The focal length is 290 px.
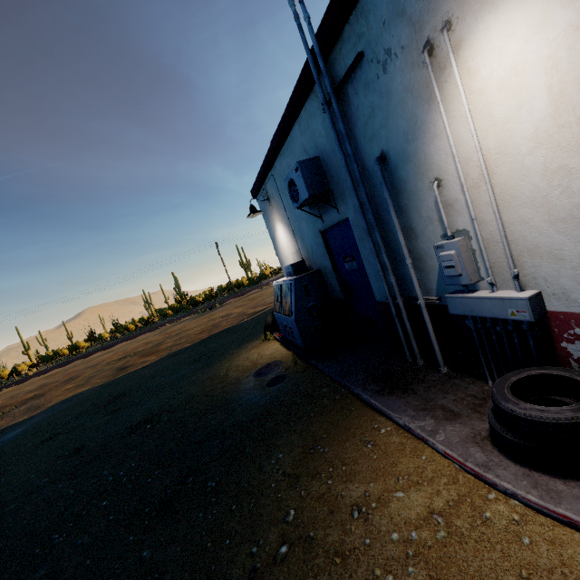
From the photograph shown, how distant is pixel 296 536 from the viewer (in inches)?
88.2

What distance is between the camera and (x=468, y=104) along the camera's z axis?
2189mm

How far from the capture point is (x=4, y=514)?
15.3 ft

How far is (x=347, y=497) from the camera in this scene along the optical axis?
7.76 ft

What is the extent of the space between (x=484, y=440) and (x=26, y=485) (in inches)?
305

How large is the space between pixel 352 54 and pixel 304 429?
14.1 ft

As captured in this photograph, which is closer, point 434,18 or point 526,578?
point 526,578

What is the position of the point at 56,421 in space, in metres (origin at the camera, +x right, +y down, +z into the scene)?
(-7.47, 4.22, 9.29)

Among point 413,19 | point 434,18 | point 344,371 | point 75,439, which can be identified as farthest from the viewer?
point 75,439

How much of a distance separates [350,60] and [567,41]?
83.9 inches

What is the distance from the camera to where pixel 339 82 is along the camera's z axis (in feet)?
11.1

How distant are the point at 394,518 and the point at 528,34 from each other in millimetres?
3243

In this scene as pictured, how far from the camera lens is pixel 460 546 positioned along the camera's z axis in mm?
1742

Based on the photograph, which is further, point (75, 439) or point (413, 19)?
point (75, 439)

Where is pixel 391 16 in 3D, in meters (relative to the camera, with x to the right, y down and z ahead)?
(0.89, -2.41, 2.55)

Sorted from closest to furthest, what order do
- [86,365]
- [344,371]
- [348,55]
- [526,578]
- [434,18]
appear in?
[526,578] < [434,18] < [348,55] < [344,371] < [86,365]

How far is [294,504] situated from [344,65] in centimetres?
451

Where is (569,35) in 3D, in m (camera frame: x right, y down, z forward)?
(1.55, -1.41, 1.61)

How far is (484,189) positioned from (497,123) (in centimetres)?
47

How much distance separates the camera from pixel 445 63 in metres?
2.27

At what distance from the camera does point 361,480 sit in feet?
8.11

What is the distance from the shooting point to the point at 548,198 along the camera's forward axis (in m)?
1.97

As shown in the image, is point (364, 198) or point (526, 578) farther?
point (364, 198)
